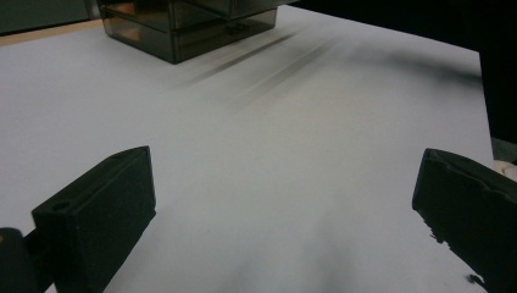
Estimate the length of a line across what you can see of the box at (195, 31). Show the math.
True size ≈ 22.5 cm
Opposite edges: (105, 31), (261, 31)
Apparent size = 261 − 105 = 156 px
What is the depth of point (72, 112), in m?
0.223
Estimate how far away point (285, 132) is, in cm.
23.0
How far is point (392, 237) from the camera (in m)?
0.158
